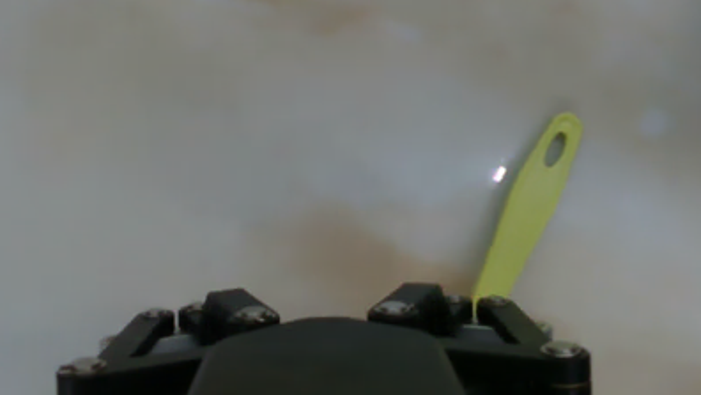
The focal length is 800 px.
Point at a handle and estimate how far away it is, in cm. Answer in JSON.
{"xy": [540, 181], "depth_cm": 29.7}
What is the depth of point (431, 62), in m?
0.295
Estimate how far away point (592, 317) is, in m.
0.309
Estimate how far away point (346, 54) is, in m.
0.292
